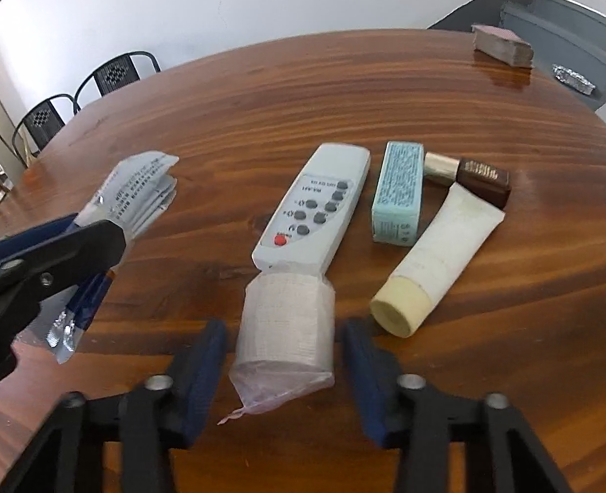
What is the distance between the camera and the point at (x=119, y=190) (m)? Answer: 0.111 metres
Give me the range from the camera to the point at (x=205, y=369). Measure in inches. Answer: 3.3 inches
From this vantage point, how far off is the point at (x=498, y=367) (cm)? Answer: 10.7 centimetres
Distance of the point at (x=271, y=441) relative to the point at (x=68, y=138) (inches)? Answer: 23.5 inches
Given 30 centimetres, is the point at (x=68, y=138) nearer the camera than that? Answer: no
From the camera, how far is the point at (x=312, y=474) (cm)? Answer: 9.4 centimetres
